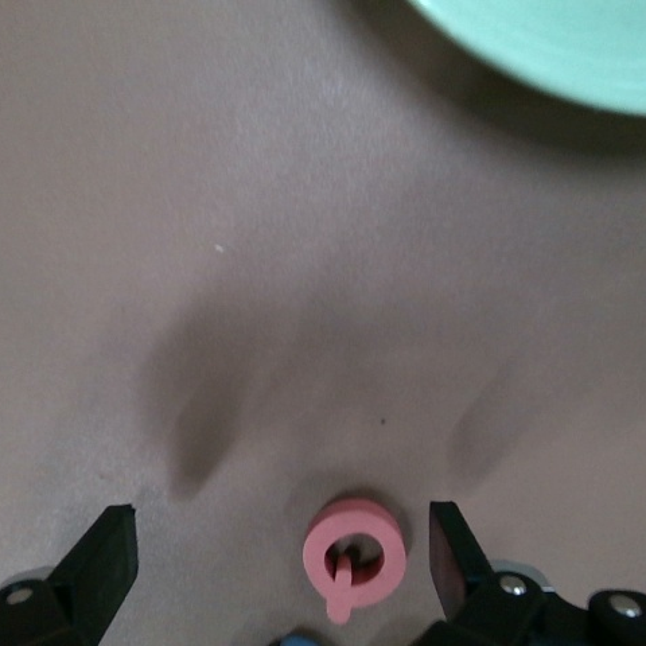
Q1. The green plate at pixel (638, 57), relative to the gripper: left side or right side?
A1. right

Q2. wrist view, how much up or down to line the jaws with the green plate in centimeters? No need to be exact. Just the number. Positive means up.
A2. 14

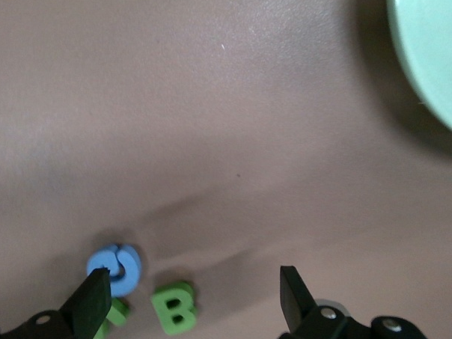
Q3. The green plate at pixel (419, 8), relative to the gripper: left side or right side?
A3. right

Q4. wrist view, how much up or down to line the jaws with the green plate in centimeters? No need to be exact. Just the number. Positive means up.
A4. 15

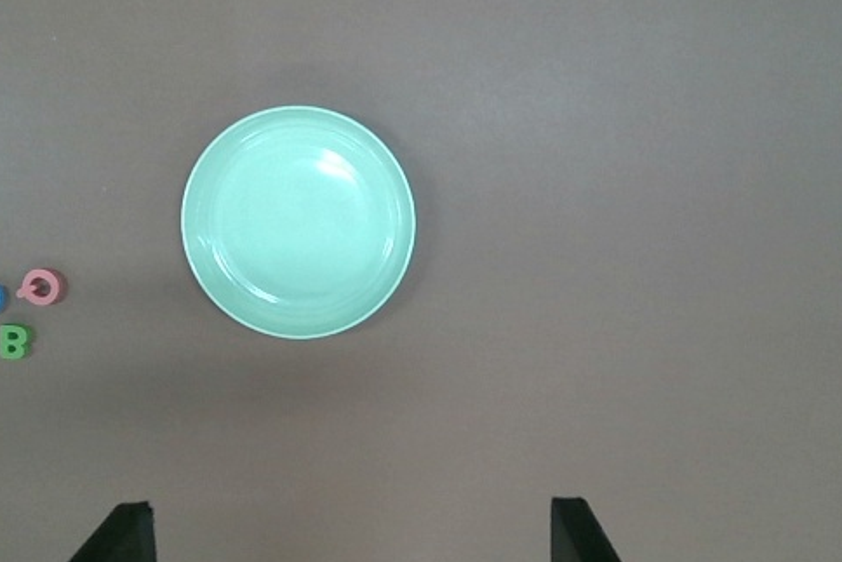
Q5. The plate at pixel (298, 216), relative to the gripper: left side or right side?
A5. left

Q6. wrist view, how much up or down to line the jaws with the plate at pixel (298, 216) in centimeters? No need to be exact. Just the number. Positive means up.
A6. 5

